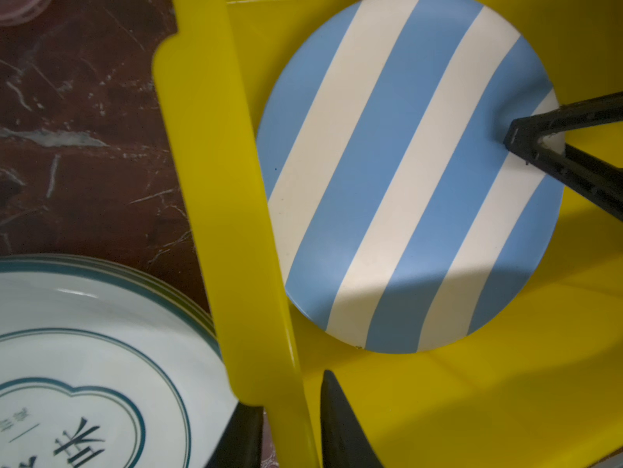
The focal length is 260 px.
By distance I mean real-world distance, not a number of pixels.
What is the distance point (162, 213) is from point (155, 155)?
0.102 feet

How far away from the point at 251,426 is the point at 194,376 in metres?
0.09

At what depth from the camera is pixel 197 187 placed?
2.76 inches

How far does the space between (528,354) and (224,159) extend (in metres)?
0.20

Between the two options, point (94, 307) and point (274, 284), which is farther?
point (94, 307)

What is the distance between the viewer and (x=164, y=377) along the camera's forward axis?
0.14 m

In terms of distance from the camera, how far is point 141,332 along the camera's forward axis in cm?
12.5

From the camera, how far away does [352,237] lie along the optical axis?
0.17 m

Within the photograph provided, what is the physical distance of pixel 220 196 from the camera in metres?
0.07

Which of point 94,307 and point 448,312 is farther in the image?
point 448,312

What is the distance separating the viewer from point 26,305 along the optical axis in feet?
0.35

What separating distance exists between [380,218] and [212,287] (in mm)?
122

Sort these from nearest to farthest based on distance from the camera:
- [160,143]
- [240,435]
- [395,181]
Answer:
1. [240,435]
2. [160,143]
3. [395,181]

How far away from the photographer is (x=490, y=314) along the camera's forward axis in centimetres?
19.2

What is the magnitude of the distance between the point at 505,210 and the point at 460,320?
0.08 meters

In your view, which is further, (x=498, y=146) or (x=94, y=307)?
(x=498, y=146)

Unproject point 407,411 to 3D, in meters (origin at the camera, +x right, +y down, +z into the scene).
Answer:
(0.048, 0.083, 0.136)

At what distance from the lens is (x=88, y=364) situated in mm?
124

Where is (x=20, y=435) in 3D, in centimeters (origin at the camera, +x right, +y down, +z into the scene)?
(-14.3, 9.2, 11.8)

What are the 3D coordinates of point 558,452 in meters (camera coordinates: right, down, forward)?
(0.100, 0.083, 0.115)

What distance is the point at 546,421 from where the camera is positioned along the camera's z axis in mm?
128

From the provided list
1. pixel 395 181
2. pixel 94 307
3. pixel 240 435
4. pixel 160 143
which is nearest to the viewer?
pixel 240 435

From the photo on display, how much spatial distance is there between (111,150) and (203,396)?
13.5 centimetres
